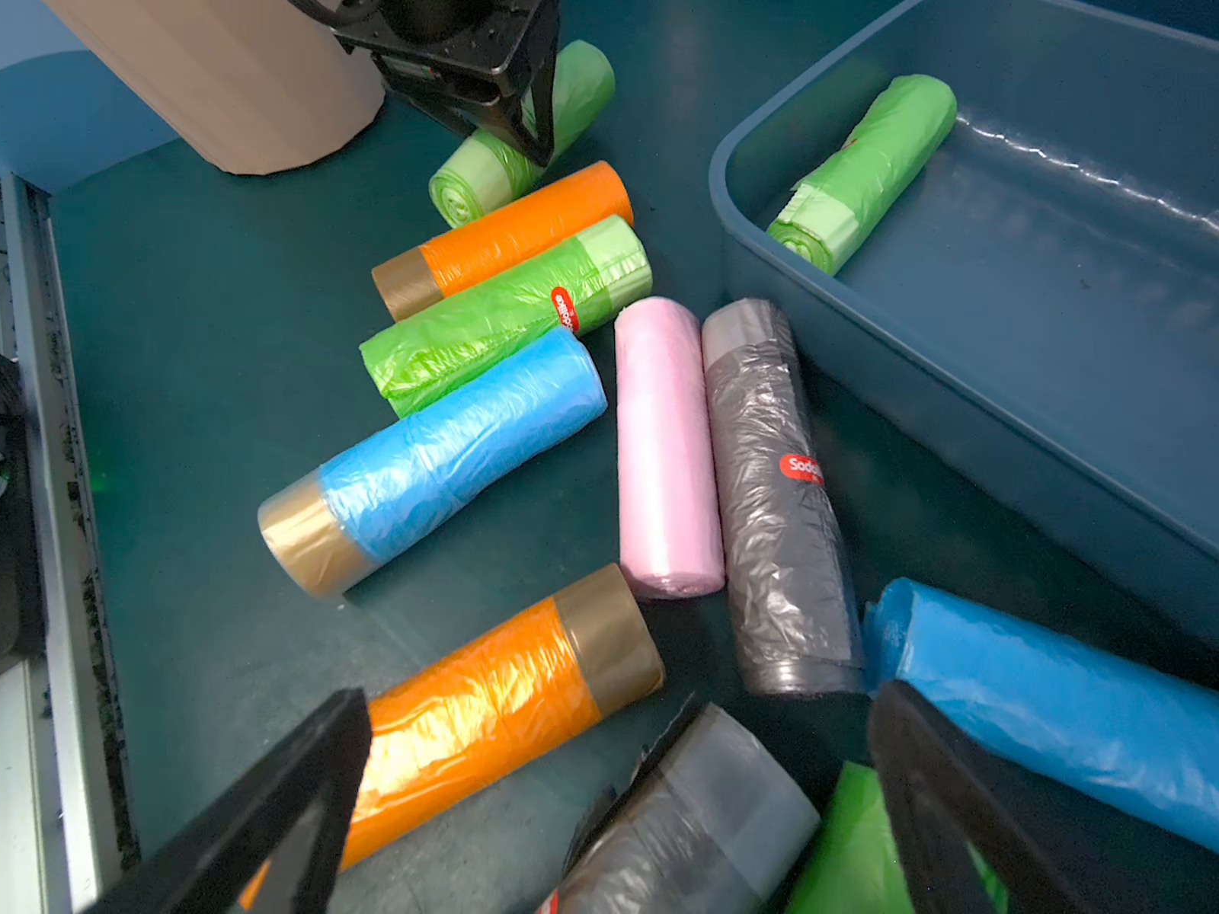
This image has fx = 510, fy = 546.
Input: Which side edge of the image does the bright green roll near (839, 204) fail to be nearer to than the orange roll near (509, 236), left or right?
(1) left (2) right
Output: 1
Input: Suppose the orange roll near (509, 236) is dragged straight away from the bright green roll near (839, 204). Which way does it move in the camera's view, left or right?
(1) right (2) left
Output: 2
Input: If a gripper meant to grasp the rightmost of the blue roll near (1154, 744) or the grey roll near (793, 604) in the image slipped onto the other one, which did it end up grasping?
(1) the grey roll (2) the blue roll
Output: 1
Input: Suppose a laser rangefinder on the camera measures both. Which reflection returns sooner, the bright green roll near (839, 204) or the grey roll near (793, 604)?
(1) the bright green roll (2) the grey roll
Output: 2
Input: A box must be placed so both the blue roll near (1154, 744) and the grey roll near (793, 604) are to its right in the image. Which one should it sit just beside, the blue roll near (1154, 744) or the grey roll near (793, 604)?
(1) the grey roll (2) the blue roll
Output: 1
